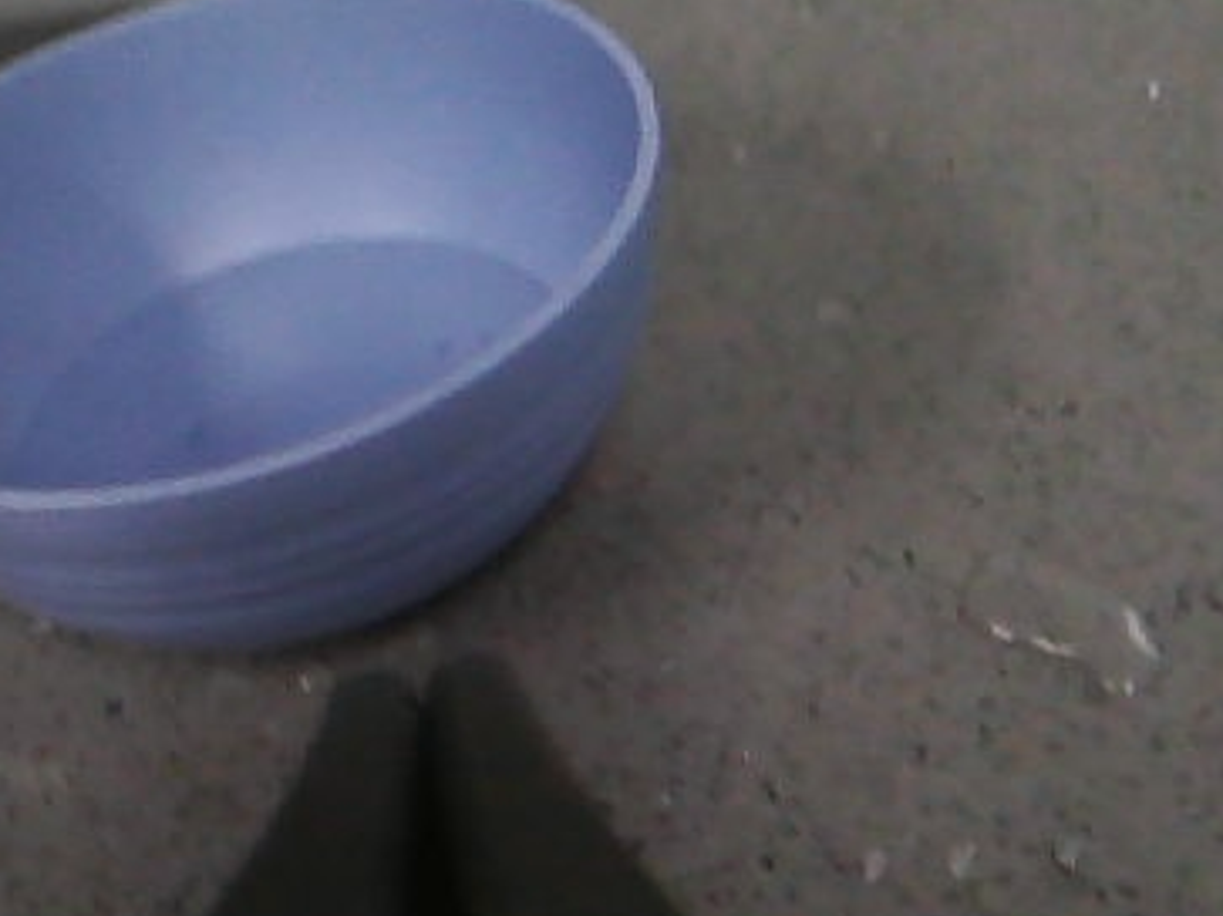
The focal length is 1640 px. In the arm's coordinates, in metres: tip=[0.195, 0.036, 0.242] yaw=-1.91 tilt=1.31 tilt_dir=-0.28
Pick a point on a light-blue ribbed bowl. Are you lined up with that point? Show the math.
Light-blue ribbed bowl: pixel (227, 321)
Spot straight below the gripper: below the image
Gap right in the image ~ -0.061 m
Gap up in the image ~ 0.198 m
Image right, in the arm's axes = (cos(yaw), sin(yaw)) = (cos(-1.91), sin(-1.91)) = (-0.333, -0.943)
Image up, in the arm's axes = (-sin(yaw), cos(yaw)) = (0.943, -0.333)
Move = gap right * image right + gap up * image up = -0.061 * (-0.333, -0.943) + 0.198 * (0.943, -0.333) = (0.207, -0.008) m
New position = tip + move = (0.195, 0.036) + (0.207, -0.008) = (0.402, 0.028) m
Length of the move = sqrt(0.207**2 + (-0.008)**2) = 0.207 m
Lined up (within 0.02 m)? 0.207 >= 0.02, so no
